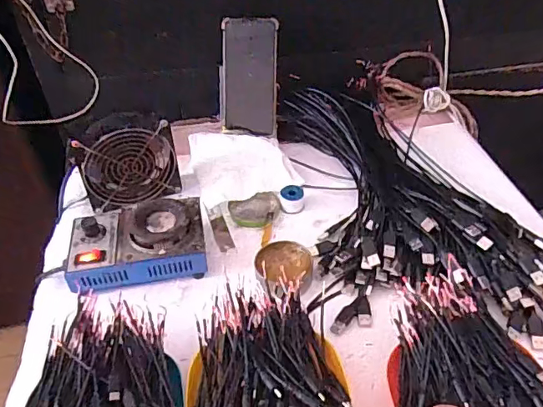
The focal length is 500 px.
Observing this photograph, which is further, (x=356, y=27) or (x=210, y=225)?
(x=356, y=27)

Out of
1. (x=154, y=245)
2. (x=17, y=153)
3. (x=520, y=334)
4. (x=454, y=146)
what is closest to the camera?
(x=520, y=334)

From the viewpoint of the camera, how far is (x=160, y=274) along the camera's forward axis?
0.553 m

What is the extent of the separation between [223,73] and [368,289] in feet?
1.274

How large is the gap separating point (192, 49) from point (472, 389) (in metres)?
0.593

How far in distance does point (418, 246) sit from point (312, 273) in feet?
0.383

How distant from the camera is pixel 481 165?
0.698m

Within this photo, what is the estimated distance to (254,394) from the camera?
0.400m

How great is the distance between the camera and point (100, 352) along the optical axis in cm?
43.8

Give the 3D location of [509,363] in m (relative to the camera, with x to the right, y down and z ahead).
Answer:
(0.189, 0.127, 0.401)

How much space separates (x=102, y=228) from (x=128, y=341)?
170 mm

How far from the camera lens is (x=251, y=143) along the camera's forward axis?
72.9 cm

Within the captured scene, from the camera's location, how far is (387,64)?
2.626 feet

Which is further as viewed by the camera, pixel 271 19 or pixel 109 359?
pixel 271 19

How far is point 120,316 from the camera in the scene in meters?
0.477

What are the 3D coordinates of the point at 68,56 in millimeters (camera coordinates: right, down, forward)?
(-290, -211, 722)

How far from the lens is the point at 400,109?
806 mm

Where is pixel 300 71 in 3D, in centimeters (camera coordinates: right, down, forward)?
(4.5, -20.8, 79.2)

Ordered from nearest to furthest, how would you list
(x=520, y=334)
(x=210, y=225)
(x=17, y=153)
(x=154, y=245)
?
(x=520, y=334) → (x=154, y=245) → (x=210, y=225) → (x=17, y=153)

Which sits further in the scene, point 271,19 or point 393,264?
point 271,19

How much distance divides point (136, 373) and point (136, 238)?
0.171 metres

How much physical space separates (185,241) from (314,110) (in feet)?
0.926

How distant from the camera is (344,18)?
0.780 metres
